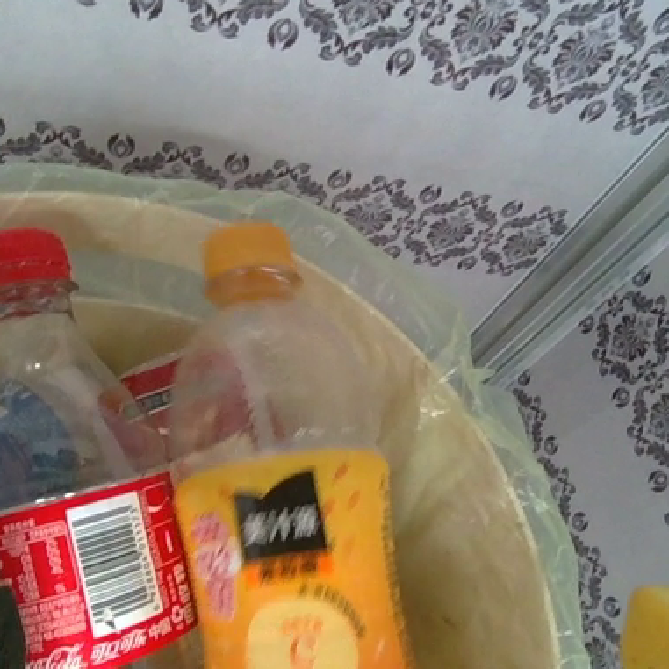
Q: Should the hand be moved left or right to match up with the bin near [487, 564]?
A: right
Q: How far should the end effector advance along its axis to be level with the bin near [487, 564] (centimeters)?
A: 11.4
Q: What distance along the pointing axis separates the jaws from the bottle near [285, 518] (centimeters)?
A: 7.3
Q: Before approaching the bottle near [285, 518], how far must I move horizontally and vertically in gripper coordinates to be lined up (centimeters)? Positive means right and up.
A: -0.9, -4.1
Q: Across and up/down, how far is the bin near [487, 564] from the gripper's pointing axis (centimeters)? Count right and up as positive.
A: 5.8, -9.4
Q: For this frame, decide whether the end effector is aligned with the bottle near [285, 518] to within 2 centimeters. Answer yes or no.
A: no
